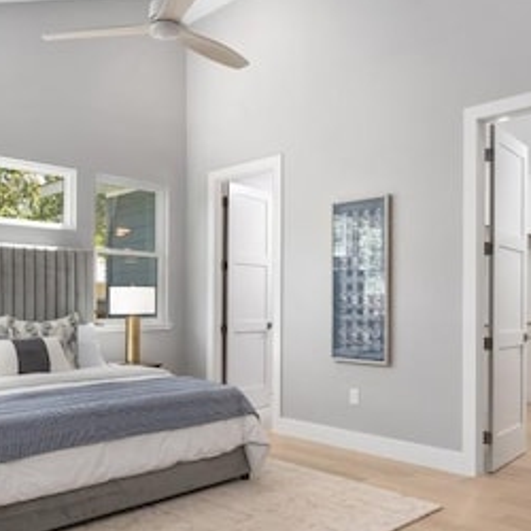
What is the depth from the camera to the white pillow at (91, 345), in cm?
467.2
